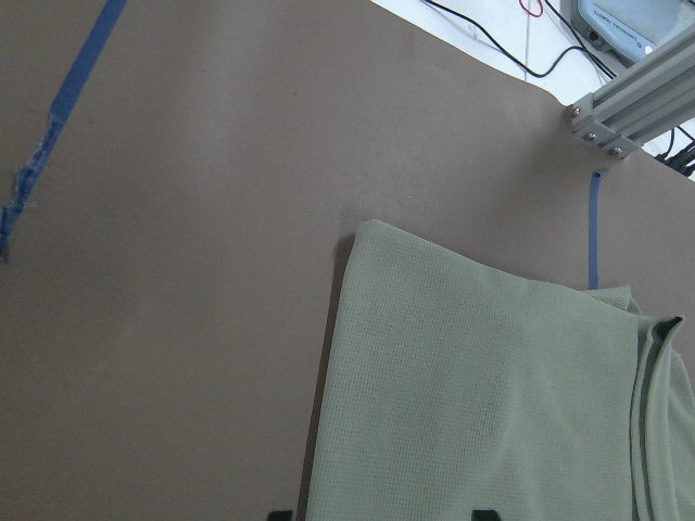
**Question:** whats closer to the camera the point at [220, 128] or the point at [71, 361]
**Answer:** The point at [71, 361]

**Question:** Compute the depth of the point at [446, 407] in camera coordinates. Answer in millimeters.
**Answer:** 320 mm

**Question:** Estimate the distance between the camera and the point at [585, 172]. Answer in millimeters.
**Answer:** 452 mm

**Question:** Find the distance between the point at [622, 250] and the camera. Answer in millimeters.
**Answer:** 444 mm

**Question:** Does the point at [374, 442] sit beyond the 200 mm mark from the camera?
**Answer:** Yep

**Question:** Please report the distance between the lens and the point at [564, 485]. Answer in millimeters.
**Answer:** 339 mm

